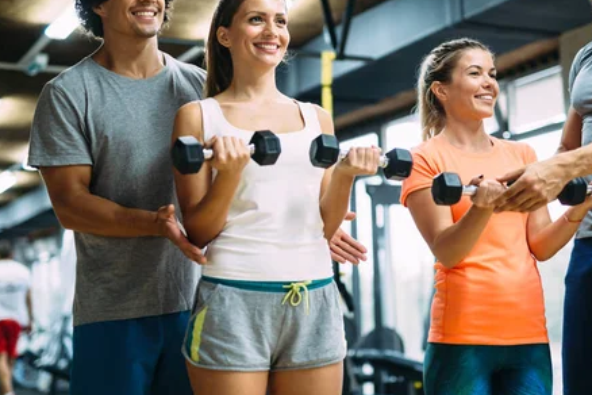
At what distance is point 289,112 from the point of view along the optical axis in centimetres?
188

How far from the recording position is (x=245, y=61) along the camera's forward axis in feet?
6.17

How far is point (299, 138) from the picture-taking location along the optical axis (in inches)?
70.3

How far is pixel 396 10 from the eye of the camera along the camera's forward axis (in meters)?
6.96

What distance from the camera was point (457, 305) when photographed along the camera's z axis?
6.65ft

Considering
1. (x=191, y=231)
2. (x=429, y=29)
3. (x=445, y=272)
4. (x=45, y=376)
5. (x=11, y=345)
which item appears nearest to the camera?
(x=191, y=231)

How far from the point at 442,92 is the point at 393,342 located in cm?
518

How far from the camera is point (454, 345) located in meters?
2.01

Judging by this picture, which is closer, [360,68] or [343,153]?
[343,153]

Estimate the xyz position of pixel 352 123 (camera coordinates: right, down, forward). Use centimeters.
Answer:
(63, -83, 1002)

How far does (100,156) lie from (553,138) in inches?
222

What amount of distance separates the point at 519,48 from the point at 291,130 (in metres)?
5.58

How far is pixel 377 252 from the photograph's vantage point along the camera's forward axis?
24.7 feet

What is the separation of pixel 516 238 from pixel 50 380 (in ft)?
29.2

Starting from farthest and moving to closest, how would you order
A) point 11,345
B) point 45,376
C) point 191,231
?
point 45,376 > point 11,345 > point 191,231

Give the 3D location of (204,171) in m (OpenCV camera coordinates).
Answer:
(-0.18, -0.05, 1.78)

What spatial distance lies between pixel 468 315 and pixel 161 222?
741 mm

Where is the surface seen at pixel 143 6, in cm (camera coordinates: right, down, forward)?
(-33, -42, 196)

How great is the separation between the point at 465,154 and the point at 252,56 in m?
0.61

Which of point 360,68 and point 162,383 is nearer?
point 162,383

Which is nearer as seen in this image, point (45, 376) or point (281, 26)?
point (281, 26)

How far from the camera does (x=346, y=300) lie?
5811 millimetres

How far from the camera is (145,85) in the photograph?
6.45ft
